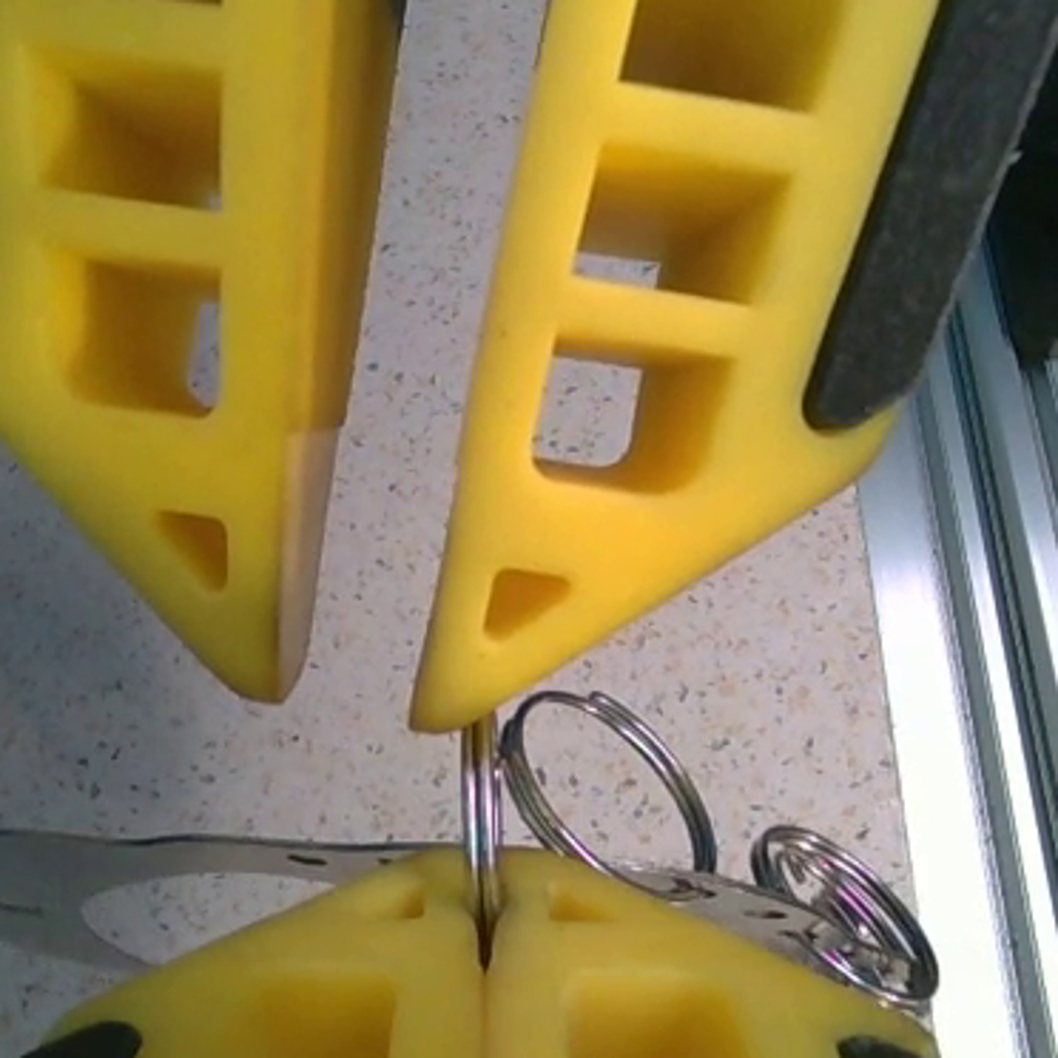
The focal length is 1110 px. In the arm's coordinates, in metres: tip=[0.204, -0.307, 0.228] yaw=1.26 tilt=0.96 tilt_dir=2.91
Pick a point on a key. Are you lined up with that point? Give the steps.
Key: at (129, 866)
Where the gripper would land, going straight down: (581, 1026)
Offset right in the picture ≈ -0.126 m
Offset up in the picture ≈ 0.039 m
Picture right, in the arm's axes = (cos(yaw), sin(yaw)) = (cos(1.26), sin(1.26)) = (0.306, 0.952)
Picture up, in the arm's axes = (-sin(yaw), cos(yaw)) = (-0.952, 0.306)
Move = offset right × picture right + offset up × picture up = -0.126 × (0.306, 0.952) + 0.039 × (-0.952, 0.306) = (-0.076, -0.108) m
Target = tip + move = (0.204, -0.307) + (-0.076, -0.108) = (0.128, -0.415) m
Length of the move = √((-0.076)² + (-0.108)²) = 0.132 m
Lined up (within 0.02 m)? 0.132 ≥ 0.02, so no
